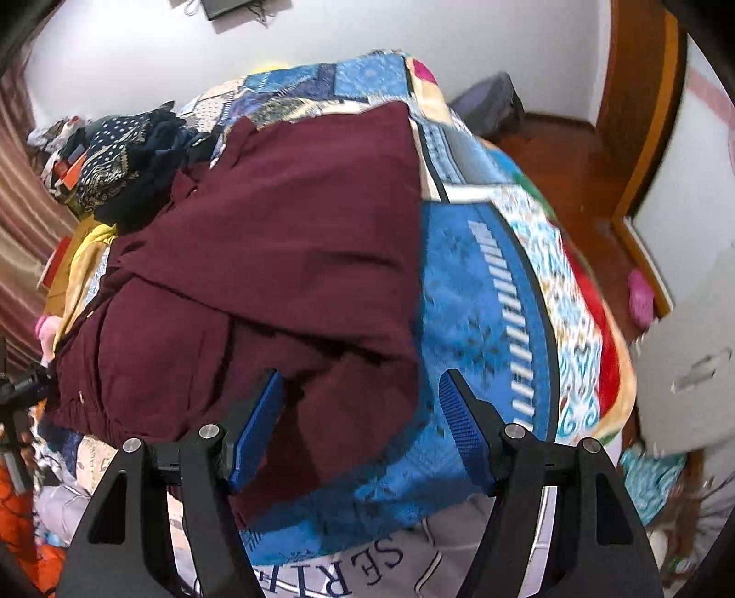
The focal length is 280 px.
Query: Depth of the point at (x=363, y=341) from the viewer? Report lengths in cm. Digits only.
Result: 12.2
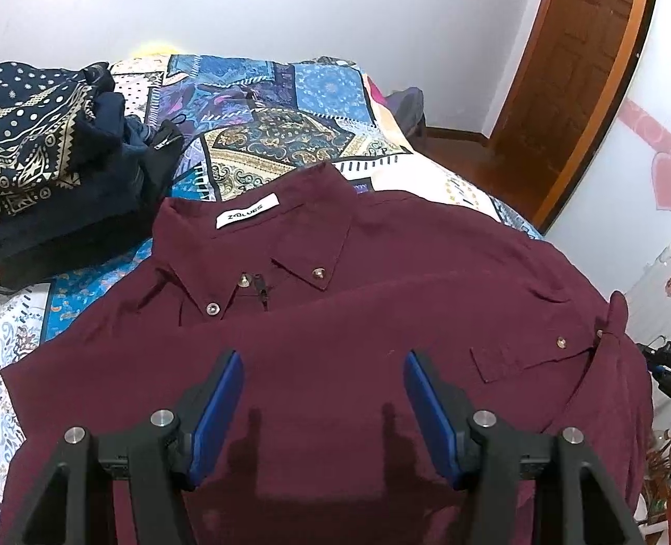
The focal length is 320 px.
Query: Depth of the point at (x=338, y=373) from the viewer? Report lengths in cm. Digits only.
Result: 18.5
